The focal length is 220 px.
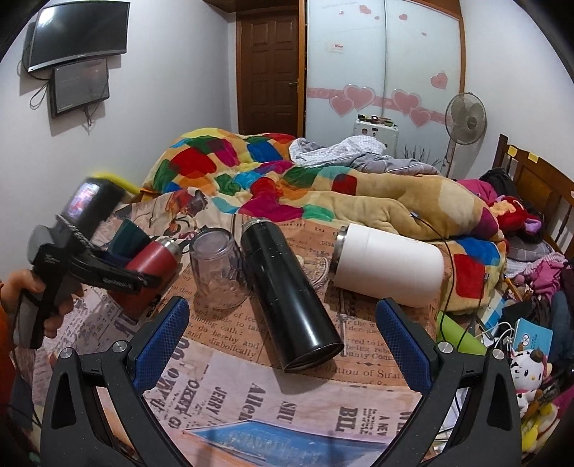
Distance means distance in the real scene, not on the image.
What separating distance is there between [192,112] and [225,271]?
7.169ft

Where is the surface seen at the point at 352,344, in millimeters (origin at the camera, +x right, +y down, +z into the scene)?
(84, 123, 225)

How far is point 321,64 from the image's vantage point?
1.530 metres

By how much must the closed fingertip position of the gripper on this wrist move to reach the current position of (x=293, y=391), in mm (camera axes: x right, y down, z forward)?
(13, 120, 59)

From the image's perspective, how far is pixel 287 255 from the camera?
0.259m

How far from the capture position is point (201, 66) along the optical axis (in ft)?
5.546

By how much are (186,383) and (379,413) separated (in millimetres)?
207

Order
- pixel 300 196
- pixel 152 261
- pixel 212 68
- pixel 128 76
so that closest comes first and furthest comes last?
pixel 152 261 → pixel 300 196 → pixel 128 76 → pixel 212 68

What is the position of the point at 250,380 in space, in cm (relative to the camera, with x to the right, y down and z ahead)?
(-3.1, 15.1, 19.7)

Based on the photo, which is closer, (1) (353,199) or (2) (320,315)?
(2) (320,315)

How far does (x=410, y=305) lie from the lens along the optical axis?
0.234 m

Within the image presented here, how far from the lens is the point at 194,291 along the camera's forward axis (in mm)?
291

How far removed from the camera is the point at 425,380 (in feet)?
0.183

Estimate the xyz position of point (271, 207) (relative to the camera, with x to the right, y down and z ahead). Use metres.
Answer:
(-0.025, -0.083, 0.613)

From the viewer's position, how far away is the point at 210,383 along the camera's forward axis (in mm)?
192

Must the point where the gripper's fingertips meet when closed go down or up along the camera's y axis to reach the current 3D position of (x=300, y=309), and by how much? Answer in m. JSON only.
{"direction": "down", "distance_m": 0.031}

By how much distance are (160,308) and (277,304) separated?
6.94 inches

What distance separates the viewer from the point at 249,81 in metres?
2.264

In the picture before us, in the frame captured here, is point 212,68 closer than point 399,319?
No

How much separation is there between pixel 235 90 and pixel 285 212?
2.589 m

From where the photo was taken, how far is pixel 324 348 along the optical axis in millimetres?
175

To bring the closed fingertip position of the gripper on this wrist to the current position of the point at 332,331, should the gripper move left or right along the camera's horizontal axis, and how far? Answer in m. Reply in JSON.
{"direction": "right", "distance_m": 0.047}

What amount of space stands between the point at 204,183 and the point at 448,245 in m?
0.740

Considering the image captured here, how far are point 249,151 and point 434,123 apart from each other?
1.806 meters

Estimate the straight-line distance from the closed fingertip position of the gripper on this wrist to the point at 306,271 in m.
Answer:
0.192

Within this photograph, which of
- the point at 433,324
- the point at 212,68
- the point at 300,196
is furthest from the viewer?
the point at 212,68

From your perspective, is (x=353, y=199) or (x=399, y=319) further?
(x=353, y=199)
